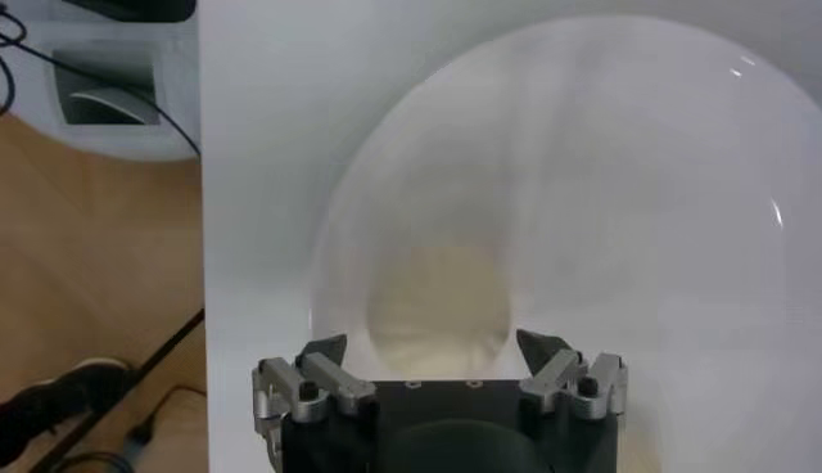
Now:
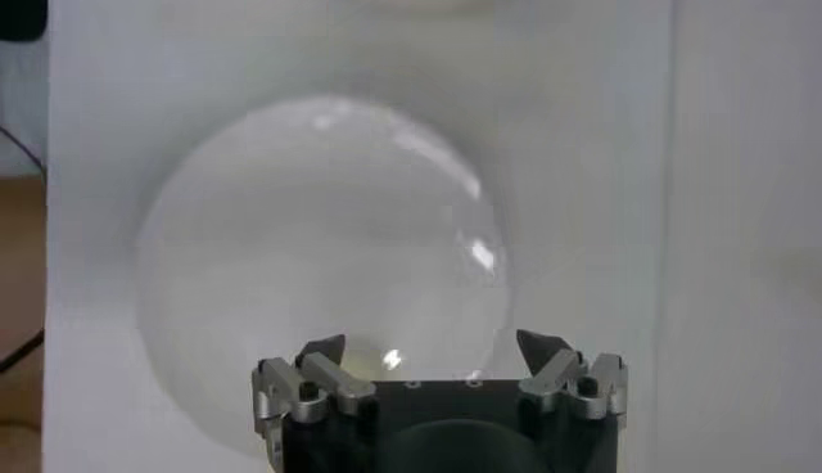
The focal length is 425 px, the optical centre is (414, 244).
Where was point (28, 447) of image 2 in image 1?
[200, 412]
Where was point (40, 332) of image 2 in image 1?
[203, 309]
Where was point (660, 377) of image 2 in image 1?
out of view
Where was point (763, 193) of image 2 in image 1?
out of view
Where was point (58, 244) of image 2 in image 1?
[216, 253]
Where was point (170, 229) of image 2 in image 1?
[356, 233]
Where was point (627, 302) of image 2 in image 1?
out of view
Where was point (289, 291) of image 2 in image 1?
[517, 321]
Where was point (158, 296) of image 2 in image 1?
[340, 327]
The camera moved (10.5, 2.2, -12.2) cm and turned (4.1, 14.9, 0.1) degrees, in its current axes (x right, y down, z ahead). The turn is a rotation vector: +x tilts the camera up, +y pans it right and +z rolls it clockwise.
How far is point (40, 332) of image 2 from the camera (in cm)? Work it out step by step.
Same point in image 1: (203, 309)
Lens distortion: small
Corrected for the turn = (203, 309) rotated by (-4.1, -14.9, -0.1) degrees = (36, 357)
Shift in y = 357 − 332 = 25 px
Pixels from centre = 357 − 244 = 113 px
Depth = (focal length × move down − pixels from centre × move ahead) ÷ shift = (425 × 2.2 − 113 × (-12.2)) ÷ 25 = (935 − (-1378.6)) ÷ 25 = 2313.6 ÷ 25 = 92.5 cm
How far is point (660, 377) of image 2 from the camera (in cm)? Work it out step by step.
Same point in image 1: out of view, so can't triangulate
Depth ≈ 50.7 cm
